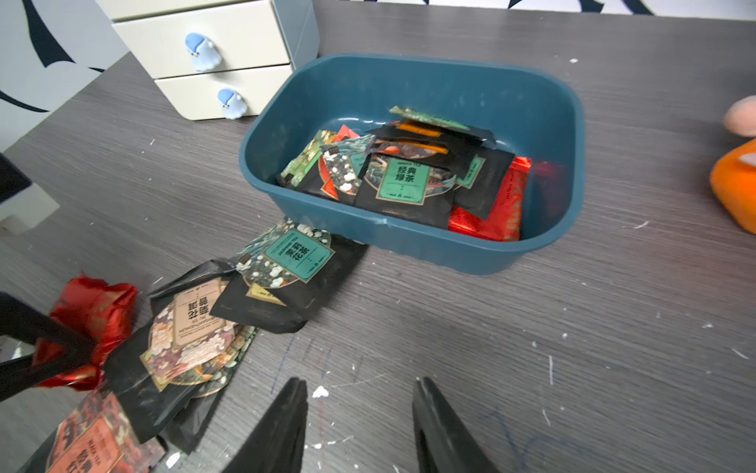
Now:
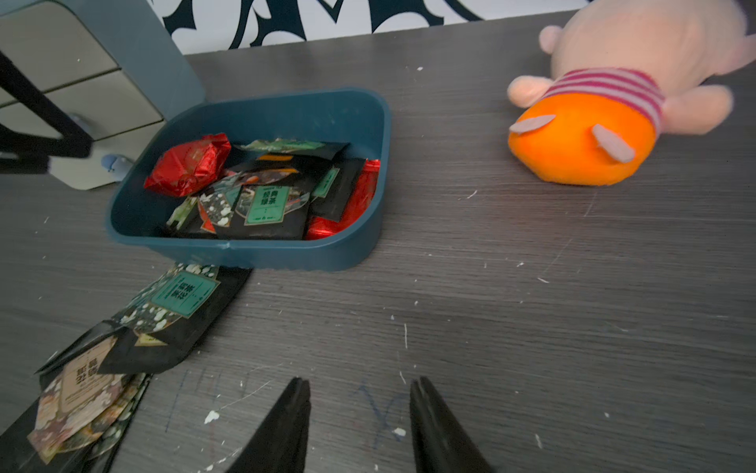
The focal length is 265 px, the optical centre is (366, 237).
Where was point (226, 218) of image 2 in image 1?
[349, 184]
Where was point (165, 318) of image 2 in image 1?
[282, 277]
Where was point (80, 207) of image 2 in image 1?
[184, 136]
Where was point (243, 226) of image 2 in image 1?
[374, 199]
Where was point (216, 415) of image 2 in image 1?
[325, 392]
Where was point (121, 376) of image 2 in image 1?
[232, 324]
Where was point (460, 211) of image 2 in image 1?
[624, 241]
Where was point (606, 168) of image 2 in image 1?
out of view
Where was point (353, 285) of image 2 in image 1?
[485, 293]
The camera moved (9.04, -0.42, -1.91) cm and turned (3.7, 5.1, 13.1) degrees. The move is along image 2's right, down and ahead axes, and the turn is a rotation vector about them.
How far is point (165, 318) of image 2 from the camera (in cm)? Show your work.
In image 1: (282, 277)
Lens distortion: small
With the camera's turn undone = (282, 277) rotated by (-3.7, -5.1, -13.1) degrees = (268, 318)
Shift in x = 268 − 165 = 103 px
Pixels from centre = 268 − 366 = -98 px
Depth = (focal length × move right − pixels from centre × move ahead) ÷ shift = (265 × 9.04 − (-98) × (-1.91)) ÷ 103 = (2395.6 − 187.18) ÷ 103 = 2208.42 ÷ 103 = 21.4 cm
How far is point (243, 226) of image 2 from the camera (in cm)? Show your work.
In image 1: (374, 199)
Lens distortion: small
With the camera's turn undone = (374, 199) rotated by (-3.7, -5.1, -13.1) degrees = (344, 218)
Shift in x = 344 − 243 = 101 px
Pixels from centre = 344 − 366 = -22 px
Depth = (focal length × move right − pixels from centre × move ahead) ÷ shift = (265 × 9.04 − (-22) × (-1.91)) ÷ 101 = (2395.6 − 42.02) ÷ 101 = 2353.58 ÷ 101 = 23.3 cm
